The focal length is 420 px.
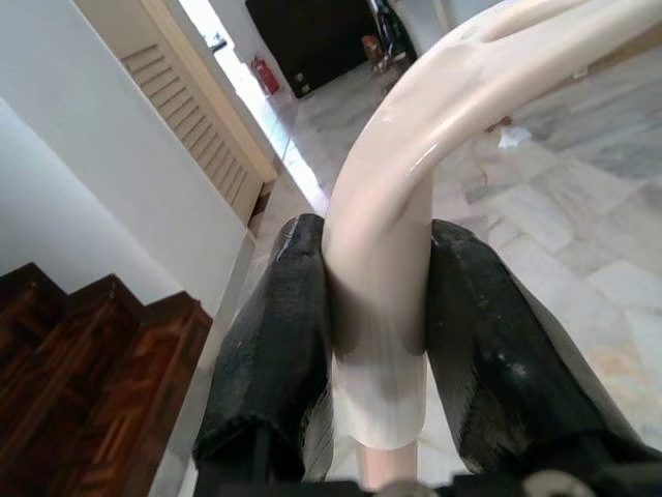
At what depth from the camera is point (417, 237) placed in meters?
0.072

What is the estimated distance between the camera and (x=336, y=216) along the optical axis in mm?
72

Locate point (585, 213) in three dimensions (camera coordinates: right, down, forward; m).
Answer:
(0.681, -0.079, 1.125)

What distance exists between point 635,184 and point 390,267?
1329 millimetres

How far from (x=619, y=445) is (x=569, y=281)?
105.9 centimetres

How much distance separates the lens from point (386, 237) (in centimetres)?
6.7

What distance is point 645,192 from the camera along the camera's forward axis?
1084 millimetres

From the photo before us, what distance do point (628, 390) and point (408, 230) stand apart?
950 mm

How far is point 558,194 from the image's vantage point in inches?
48.60

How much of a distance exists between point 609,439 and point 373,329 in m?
0.045

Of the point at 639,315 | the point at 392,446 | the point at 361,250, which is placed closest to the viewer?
the point at 361,250

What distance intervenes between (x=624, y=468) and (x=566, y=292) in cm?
103.7

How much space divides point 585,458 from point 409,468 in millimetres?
53

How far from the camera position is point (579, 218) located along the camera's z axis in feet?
3.684

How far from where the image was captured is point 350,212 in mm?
66

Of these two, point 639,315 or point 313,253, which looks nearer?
point 313,253

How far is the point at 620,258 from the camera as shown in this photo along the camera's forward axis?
0.979 m

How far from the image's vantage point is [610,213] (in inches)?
42.72

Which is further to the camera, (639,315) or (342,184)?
(639,315)

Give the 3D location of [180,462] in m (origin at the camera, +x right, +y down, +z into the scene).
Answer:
(-0.409, 0.592, 1.133)

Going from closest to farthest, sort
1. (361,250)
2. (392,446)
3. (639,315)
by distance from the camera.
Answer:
(361,250) → (392,446) → (639,315)

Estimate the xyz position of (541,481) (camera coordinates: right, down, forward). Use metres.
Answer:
(0.037, 0.042, 0.073)

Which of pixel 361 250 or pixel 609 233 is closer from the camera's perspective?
pixel 361 250
